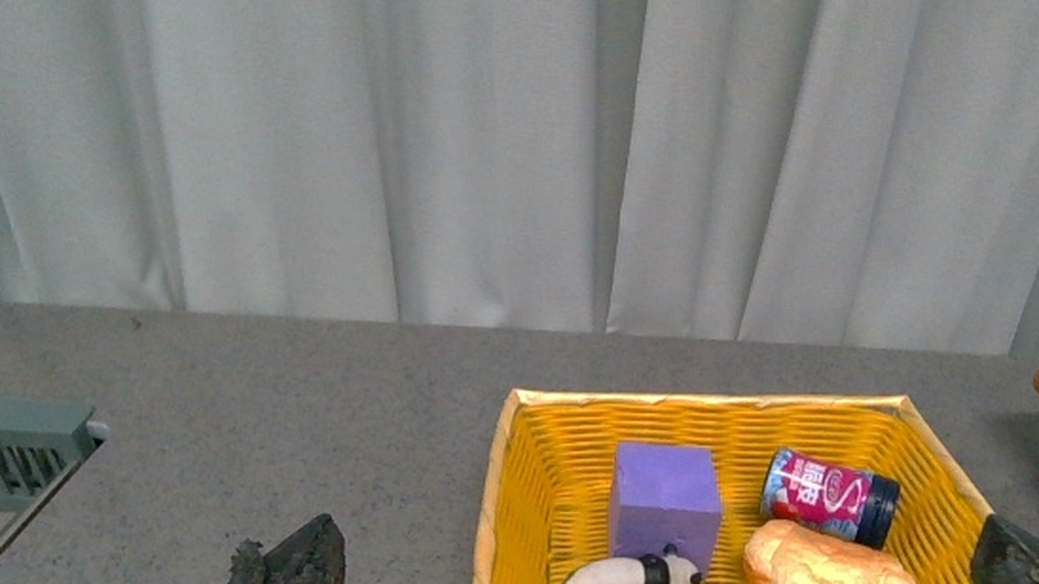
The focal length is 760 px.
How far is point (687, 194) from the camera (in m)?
0.639
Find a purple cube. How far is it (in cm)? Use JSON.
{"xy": [664, 505], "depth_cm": 42.2}
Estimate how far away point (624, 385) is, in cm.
64.8
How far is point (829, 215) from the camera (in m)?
0.646
